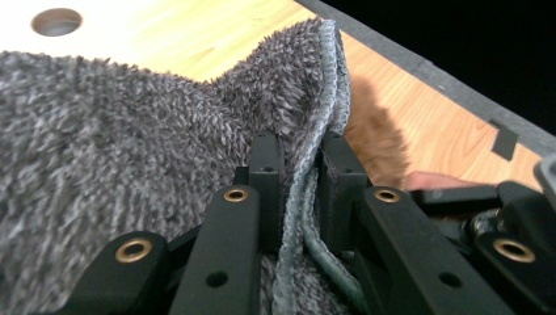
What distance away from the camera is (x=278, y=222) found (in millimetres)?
87

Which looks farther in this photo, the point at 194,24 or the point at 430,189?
the point at 194,24

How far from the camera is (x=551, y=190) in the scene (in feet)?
0.294

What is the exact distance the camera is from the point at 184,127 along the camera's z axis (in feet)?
0.484

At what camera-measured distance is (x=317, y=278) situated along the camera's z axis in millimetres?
85

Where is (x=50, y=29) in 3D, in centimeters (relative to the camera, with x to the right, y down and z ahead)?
(-23.8, -13.4, 29.5)

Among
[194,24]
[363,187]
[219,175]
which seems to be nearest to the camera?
[363,187]

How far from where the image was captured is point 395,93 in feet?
1.069

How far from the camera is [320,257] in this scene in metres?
0.087

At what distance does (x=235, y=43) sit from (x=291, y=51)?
0.234 metres

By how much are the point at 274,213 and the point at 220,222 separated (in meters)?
0.023

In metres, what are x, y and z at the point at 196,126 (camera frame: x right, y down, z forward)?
(-0.042, -0.016, 0.147)

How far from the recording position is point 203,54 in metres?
0.311

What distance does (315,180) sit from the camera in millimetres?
100

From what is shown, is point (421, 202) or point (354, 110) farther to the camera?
point (354, 110)

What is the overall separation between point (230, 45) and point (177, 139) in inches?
8.59

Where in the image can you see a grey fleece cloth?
(133, 150)

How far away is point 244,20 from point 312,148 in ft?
1.022
